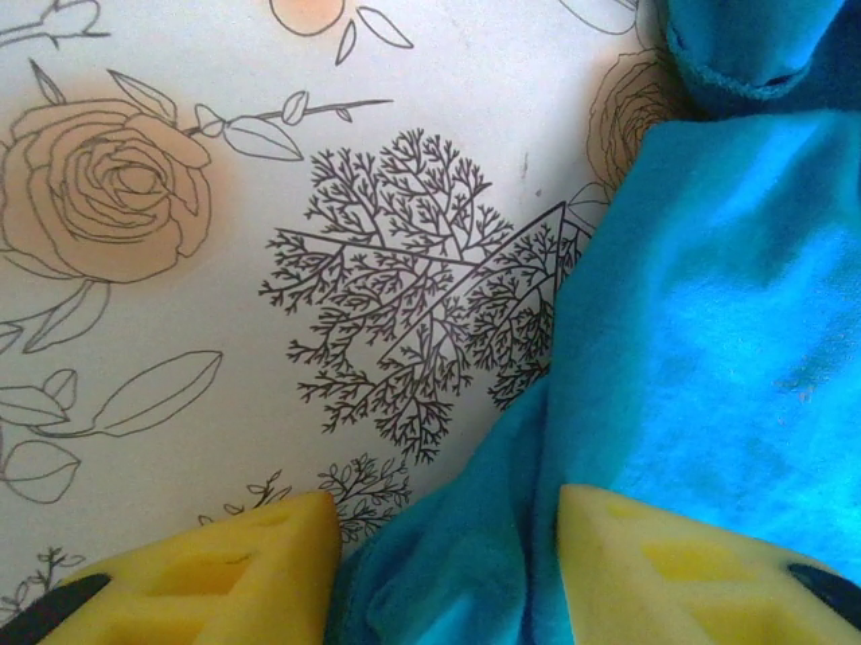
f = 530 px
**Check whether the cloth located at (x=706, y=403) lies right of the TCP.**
Yep.

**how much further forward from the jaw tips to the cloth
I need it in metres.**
0.016

